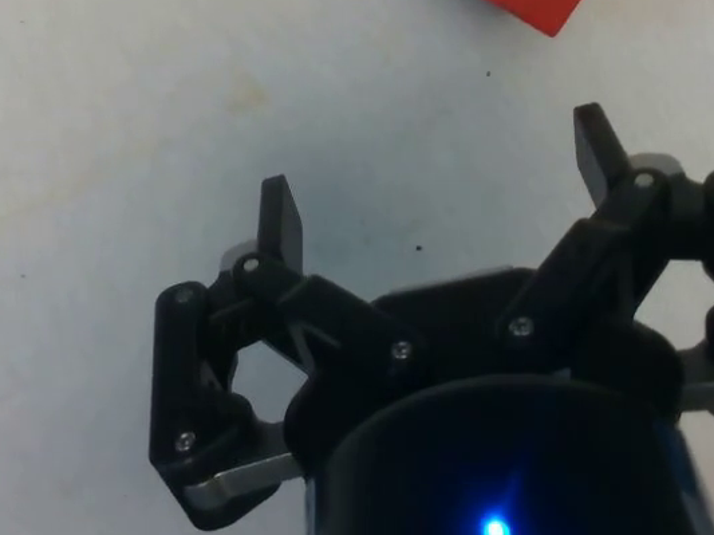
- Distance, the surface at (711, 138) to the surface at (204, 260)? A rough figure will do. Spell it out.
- twenty-three centimetres
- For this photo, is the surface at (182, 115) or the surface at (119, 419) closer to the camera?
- the surface at (182, 115)
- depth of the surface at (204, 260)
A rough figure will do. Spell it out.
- thirty-eight centimetres
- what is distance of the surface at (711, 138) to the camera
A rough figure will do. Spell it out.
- thirty-six centimetres
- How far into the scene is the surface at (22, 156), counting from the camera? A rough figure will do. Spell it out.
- thirty-five centimetres
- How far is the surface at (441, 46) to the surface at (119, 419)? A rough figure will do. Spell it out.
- twenty-six centimetres
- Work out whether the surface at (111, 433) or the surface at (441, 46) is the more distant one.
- the surface at (111, 433)
